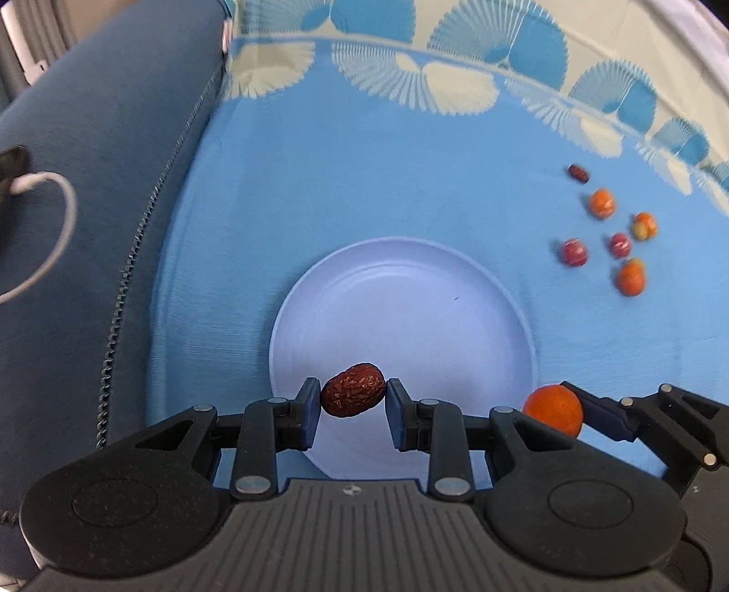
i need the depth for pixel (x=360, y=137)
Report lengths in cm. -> 36.1 cm.
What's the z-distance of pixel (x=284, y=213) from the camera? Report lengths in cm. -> 30.3 cm.
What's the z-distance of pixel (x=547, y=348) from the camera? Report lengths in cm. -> 27.0 cm.
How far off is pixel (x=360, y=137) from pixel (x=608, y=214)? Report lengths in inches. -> 13.3 in.
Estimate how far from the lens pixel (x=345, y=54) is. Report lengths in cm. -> 42.6 cm.
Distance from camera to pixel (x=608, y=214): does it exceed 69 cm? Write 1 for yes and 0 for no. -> 0
